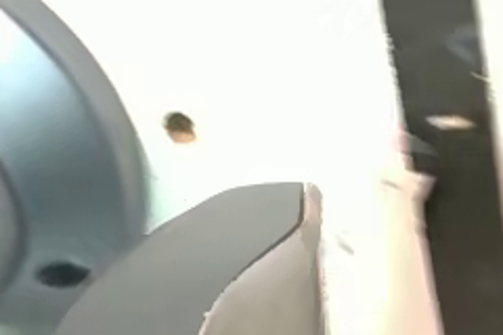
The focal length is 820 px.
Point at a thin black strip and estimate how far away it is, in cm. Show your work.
Position in the image: (430, 80)
Endpoints: (397, 71), (483, 55)
Size in pixels = √((483 - 397)² + (71 - 55)²) = 87 px
True size ≈ 1.8 cm
Depth = focal length × true size / size in pixels = 820 × 1.8 / 87 = 17.0 cm
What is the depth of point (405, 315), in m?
0.209
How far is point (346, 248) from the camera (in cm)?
20.1
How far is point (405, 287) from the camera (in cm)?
20.3
